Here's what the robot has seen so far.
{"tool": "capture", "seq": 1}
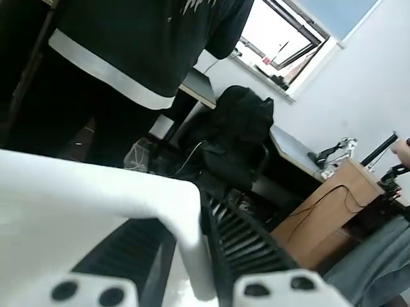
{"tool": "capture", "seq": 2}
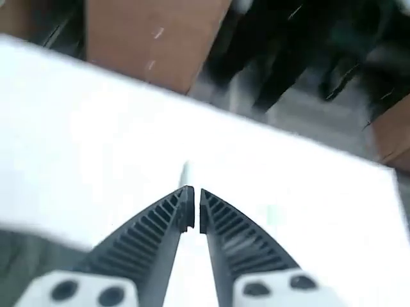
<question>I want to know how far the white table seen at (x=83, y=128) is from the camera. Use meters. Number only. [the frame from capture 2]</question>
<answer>0.42</answer>
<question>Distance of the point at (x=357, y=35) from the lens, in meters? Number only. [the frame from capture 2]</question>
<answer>1.63</answer>
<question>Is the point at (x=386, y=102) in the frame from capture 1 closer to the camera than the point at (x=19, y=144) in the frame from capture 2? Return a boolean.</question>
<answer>False</answer>
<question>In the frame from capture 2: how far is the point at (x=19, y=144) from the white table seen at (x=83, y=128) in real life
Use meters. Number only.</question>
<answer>0.08</answer>
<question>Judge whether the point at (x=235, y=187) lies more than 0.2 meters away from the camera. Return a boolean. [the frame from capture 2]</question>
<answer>True</answer>
